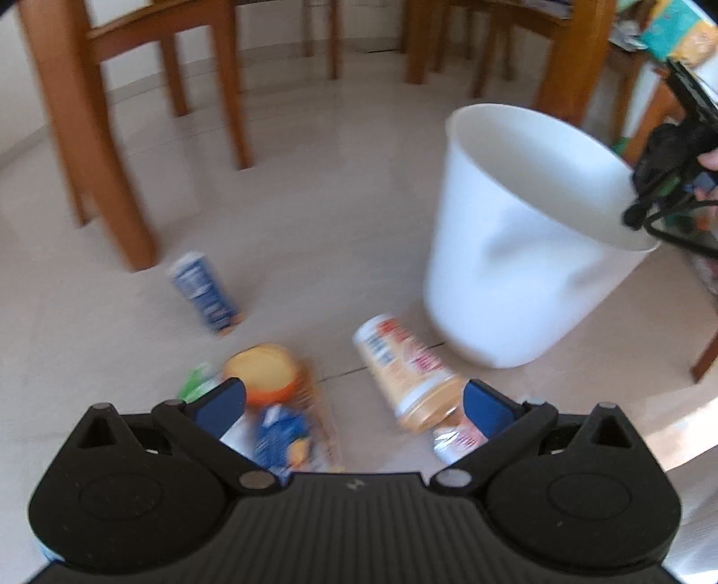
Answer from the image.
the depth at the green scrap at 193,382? 0.310 m, roughly.
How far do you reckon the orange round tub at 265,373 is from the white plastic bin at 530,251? Just about 0.271 m.
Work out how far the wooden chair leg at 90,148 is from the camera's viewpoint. That's 0.282 m.
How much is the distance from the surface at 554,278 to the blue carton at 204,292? Just about 0.359 m.
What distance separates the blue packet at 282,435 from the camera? I'd estimate 0.307 m.
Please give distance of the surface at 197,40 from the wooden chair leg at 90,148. About 1.277 m.
